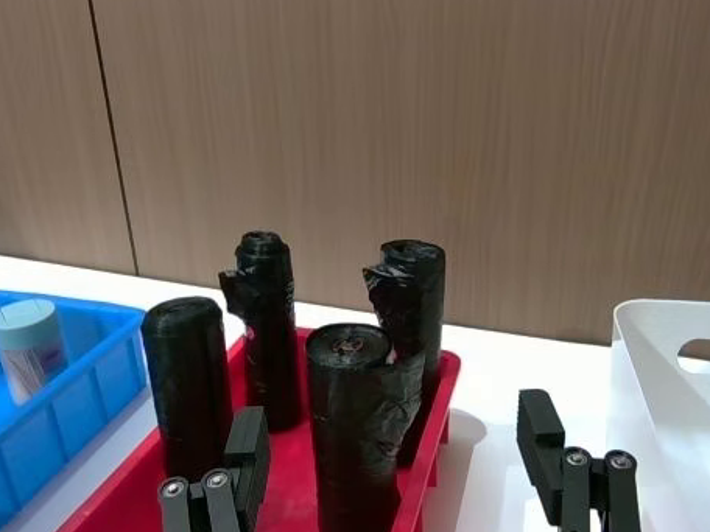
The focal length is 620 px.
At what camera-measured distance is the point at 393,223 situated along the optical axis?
627mm

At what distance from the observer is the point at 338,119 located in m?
0.600

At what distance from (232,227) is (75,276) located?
0.237 meters

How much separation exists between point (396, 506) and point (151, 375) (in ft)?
0.513

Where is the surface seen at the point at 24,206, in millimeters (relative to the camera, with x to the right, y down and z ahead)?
(-424, -78, 795)

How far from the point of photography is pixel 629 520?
0.124m

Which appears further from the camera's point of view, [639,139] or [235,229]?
[235,229]

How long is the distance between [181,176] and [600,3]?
46.5 centimetres

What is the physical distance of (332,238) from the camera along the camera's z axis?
2.162 feet

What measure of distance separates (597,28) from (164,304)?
1.311 feet

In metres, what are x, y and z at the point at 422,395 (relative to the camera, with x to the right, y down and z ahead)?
(0.048, 0.091, 0.437)

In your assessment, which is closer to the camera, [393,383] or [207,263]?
[393,383]

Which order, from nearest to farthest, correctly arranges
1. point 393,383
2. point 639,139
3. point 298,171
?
point 393,383, point 639,139, point 298,171

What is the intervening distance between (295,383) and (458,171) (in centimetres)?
25.0

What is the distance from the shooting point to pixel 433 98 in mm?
559

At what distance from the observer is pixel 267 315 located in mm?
454

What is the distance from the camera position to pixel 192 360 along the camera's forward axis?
346 millimetres

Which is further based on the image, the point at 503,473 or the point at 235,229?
the point at 235,229

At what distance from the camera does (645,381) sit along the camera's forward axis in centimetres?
46.1

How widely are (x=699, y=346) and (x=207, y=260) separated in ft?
1.736

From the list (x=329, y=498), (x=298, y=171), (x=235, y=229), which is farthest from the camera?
(x=235, y=229)

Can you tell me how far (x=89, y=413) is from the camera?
1.616ft

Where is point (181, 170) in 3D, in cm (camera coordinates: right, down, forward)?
(-19.5, -10.8, 69.0)
